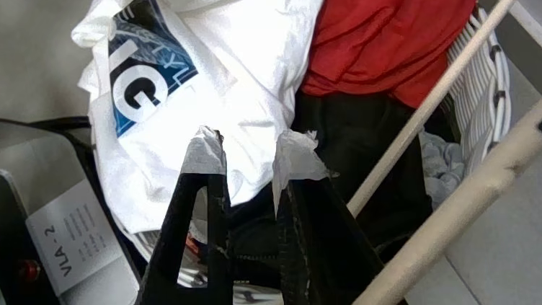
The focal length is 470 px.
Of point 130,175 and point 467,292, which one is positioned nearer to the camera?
point 130,175

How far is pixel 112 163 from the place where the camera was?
0.398 meters

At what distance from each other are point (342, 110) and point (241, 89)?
0.319 ft

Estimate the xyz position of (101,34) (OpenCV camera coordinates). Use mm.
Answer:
(-162, -113, 435)

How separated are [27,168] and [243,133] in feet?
1.040

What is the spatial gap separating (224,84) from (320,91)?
0.088m

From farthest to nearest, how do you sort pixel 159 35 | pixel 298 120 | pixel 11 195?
pixel 11 195 → pixel 298 120 → pixel 159 35

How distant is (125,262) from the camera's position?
0.493 metres

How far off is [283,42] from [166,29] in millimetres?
90

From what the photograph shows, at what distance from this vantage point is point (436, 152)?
0.460 meters

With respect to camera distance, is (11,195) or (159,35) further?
(11,195)

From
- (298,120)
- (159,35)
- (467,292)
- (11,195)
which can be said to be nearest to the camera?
(159,35)

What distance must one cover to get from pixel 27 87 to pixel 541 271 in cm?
89.3

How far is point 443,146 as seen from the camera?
0.479 metres

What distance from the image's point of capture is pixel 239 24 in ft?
1.196

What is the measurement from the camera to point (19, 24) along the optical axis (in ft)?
2.888

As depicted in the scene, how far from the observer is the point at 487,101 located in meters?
0.392

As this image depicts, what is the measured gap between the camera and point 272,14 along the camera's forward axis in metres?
0.361

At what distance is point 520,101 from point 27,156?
68.4 centimetres

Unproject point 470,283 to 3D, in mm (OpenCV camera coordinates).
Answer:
(274, 182, 685)

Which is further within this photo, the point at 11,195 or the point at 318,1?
the point at 11,195

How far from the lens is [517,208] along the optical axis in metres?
0.691

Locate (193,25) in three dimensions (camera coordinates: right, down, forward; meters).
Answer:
(-0.061, -0.099, 0.362)
